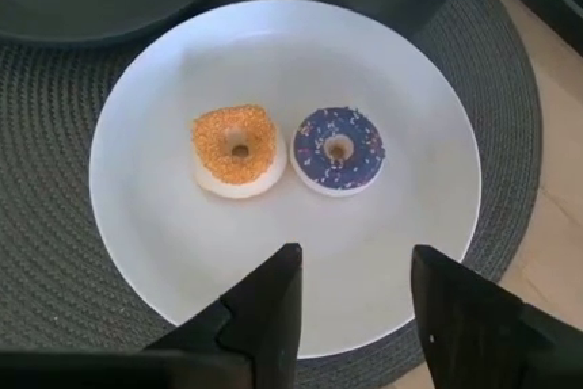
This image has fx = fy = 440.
Question: how far left right up down to get on the orange-sprinkled donut at pixel 236,148
[centimeters] Format: JSON Count right and down as positive.
Answer: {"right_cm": -5.2, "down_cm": -0.2}

Question: Along the approach axis only, how far from the fingertips to the purple donut at pixel 340,148 (centimeters)? Format: JSON
Answer: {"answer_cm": 13.0}

Question: side-to-side offset of the white plate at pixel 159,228 from fingertips
[centimeters] Format: JSON Positive means right.
Answer: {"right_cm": -9.2}

Question: What's the along-axis gap between the gripper tips and the white plate (centimeters)? Format: JSON
Answer: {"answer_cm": 10.4}

Question: I need the approach-axis distance from the fingertips to the orange-sprinkled donut at pixel 236,148. [centimeters] Format: JSON
Answer: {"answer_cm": 11.7}

